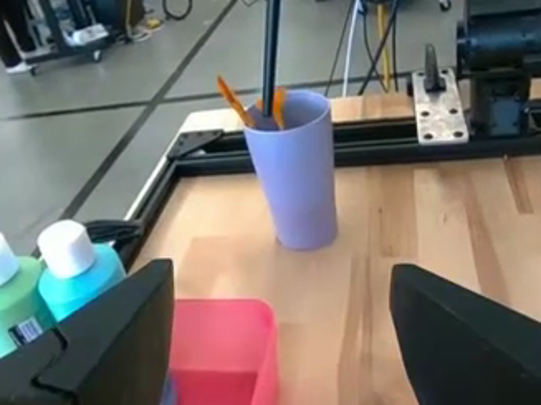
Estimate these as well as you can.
1. If each half of the frame held a separate inventory, which half's inventory, left or right, would contain the green bottle at (4, 303)?
Left
2. Going straight to the purple cup at (290, 151) from the green bottle at (4, 303), does the wrist move toward the image's right or left side?
Right
